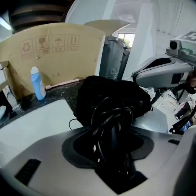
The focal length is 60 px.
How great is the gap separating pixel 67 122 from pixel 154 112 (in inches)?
13.10

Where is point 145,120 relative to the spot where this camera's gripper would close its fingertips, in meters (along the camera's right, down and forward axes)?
(0.128, 0.025, 0.040)

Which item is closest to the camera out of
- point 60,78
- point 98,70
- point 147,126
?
point 147,126

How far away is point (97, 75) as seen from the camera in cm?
69.2

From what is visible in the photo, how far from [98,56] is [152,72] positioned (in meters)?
0.338

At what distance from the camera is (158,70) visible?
0.051 meters

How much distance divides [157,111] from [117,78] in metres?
1.100

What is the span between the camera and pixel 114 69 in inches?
34.98

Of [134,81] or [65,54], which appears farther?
[65,54]

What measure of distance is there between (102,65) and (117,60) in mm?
299

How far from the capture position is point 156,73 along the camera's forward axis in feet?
0.171

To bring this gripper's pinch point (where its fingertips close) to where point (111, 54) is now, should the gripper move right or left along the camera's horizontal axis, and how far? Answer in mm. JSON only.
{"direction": "right", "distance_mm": 142}

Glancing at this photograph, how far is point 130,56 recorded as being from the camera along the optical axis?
0.877m

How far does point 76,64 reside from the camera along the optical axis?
0.877 ft

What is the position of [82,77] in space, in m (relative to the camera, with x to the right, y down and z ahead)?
(-0.097, -0.125, 0.346)

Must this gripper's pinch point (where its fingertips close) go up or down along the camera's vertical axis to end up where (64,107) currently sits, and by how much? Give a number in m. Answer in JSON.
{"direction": "up", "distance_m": 0.023}

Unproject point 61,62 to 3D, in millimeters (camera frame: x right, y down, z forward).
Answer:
(-165, -152, 213)

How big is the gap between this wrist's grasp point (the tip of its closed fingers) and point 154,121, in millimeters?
179

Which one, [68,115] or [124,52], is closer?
[68,115]

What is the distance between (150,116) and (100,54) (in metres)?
0.688

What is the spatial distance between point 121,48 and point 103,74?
0.552m

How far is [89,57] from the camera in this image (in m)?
0.277

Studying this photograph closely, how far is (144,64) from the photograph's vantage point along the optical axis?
0.266ft

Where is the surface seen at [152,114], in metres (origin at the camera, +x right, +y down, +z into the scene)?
(0.216, 0.068, 0.169)

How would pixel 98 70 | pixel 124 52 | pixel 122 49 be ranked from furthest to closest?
pixel 124 52 > pixel 122 49 > pixel 98 70

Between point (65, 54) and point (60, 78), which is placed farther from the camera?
point (60, 78)

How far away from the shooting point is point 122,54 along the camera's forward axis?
854 millimetres
